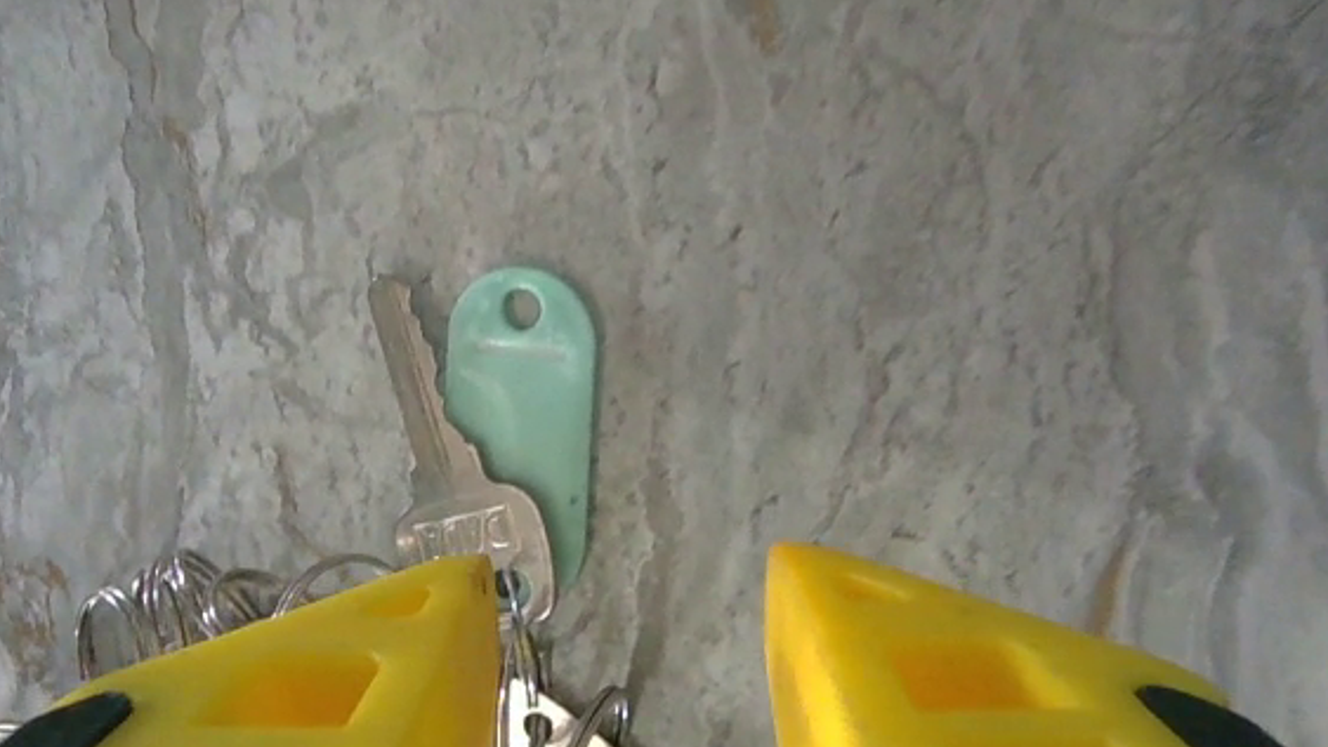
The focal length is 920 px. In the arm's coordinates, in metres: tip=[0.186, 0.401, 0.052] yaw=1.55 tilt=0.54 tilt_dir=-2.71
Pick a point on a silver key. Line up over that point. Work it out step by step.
Silver key: at (425, 427)
Spot straight below the gripper: (693, 513)
Error right in the image ≈ -0.040 m
Error up in the image ≈ 0.010 m
Image right, in the arm's axes = (cos(yaw), sin(yaw)) = (cos(1.55), sin(1.55)) = (0.021, 1.000)
Image up, in the arm's axes = (-sin(yaw), cos(yaw)) = (-1.000, 0.021)
Move = error right × image right + error up × image up = -0.040 × (0.021, 1.000) + 0.010 × (-1.000, 0.021) = (-0.011, -0.040) m
Target = tip + move = (0.186, 0.401) + (-0.011, -0.040) = (0.175, 0.361) m
Distance to move = √((-0.011)² + (-0.040)²) = 0.041 m
Lined up already (within 0.02 m)? 0.041 ≥ 0.02, so no
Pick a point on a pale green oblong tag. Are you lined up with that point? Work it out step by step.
Pale green oblong tag: at (524, 411)
Spot straight below the gripper: (693, 513)
Error right in the image ≈ -0.024 m
Error up in the image ≈ 0.013 m
Image right, in the arm's axes = (cos(yaw), sin(yaw)) = (cos(1.55), sin(1.55)) = (0.021, 1.000)
Image up, in the arm's axes = (-sin(yaw), cos(yaw)) = (-1.000, 0.021)
Move = error right × image right + error up × image up = -0.024 × (0.021, 1.000) + 0.013 × (-1.000, 0.021) = (-0.014, -0.024) m
Target = tip + move = (0.186, 0.401) + (-0.014, -0.024) = (0.172, 0.377) m
Distance to move = √((-0.014)² + (-0.024)²) = 0.028 m
Lined up (within 0.02 m)? 0.028 ≥ 0.02, so no
